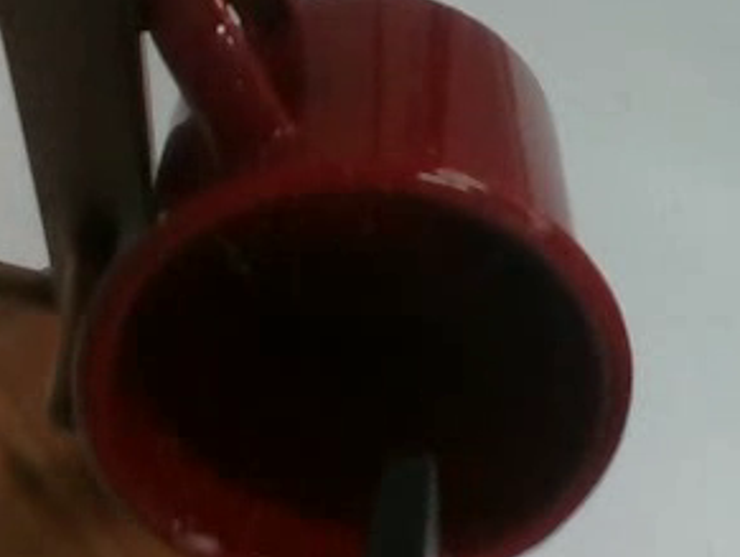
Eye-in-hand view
Of the spot at pixel column 352, row 143 and the spot at pixel column 1, row 545, which one is farther from the camera?
the spot at pixel column 1, row 545
